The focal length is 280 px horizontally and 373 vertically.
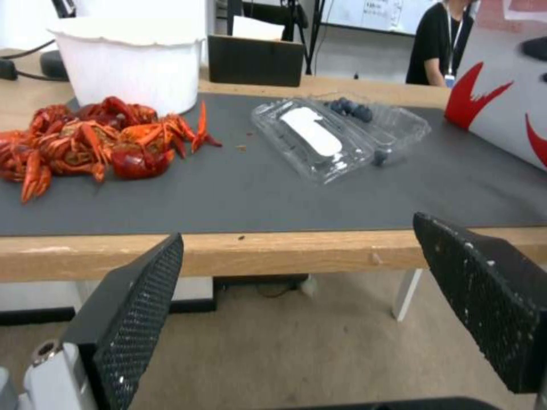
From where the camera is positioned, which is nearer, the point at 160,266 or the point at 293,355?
the point at 160,266

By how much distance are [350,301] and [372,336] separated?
159 millimetres

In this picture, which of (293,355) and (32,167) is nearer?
(32,167)

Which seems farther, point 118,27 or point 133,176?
point 118,27

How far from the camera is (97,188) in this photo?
0.922ft

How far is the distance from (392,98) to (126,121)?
2.026 feet

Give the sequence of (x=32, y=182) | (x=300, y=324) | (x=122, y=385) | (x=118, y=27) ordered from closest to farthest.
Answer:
(x=122, y=385) → (x=32, y=182) → (x=118, y=27) → (x=300, y=324)

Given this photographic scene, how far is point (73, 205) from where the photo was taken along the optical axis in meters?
0.26

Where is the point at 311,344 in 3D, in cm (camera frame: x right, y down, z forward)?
(16.4, 39.6, 110.4)

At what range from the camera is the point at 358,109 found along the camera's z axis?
0.48 m

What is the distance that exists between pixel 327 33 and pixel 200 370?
2623mm

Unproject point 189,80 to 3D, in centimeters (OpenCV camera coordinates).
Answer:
(-13.3, -16.2, 44.9)

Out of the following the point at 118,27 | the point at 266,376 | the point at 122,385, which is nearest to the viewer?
the point at 122,385

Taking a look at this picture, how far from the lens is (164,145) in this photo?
31.7 cm

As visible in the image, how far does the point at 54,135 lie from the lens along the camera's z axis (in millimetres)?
283

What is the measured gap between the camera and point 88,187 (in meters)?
0.28

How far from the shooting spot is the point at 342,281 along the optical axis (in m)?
1.36

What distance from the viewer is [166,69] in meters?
0.40

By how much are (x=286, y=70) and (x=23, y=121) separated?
513 millimetres

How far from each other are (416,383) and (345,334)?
11.35 inches

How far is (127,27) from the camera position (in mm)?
519

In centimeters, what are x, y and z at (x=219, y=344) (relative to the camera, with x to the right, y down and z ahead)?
(-20.0, 38.3, 106.9)

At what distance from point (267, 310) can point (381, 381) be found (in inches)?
19.18
